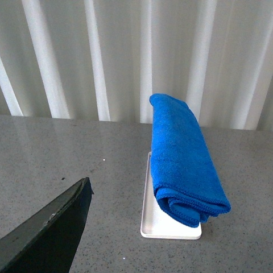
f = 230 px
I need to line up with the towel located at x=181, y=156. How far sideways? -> From here, 0.024 m to the right.
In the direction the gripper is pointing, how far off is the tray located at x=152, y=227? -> Still 0.195 m.
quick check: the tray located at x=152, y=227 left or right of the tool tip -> I'd say left.
